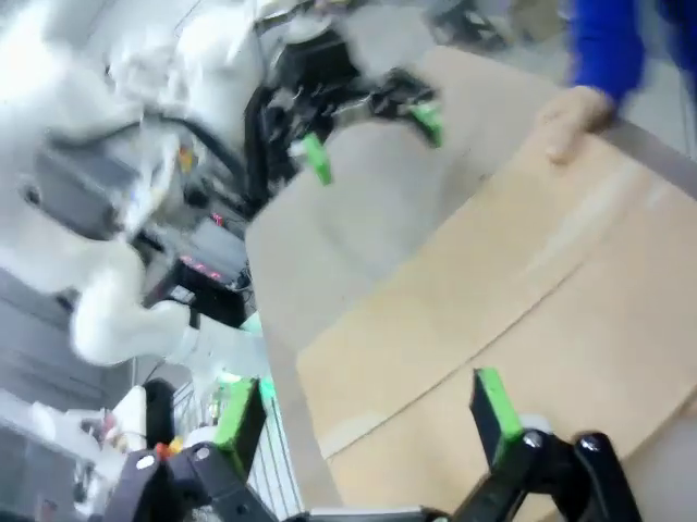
Figure out whether pixel <339, 262> or pixel <512, 128> is nearer the camera.
[A] pixel <512, 128>
[B] pixel <339, 262>
A
what is distance of pixel <244, 374> to the camera
[A] 0.452 meters
[B] 0.279 meters
[C] 0.733 meters
[D] 0.172 meters
C
What's the length of the vector from pixel <532, 114> to pixel <339, 262>?
[A] 0.352 meters
[B] 0.206 meters
A
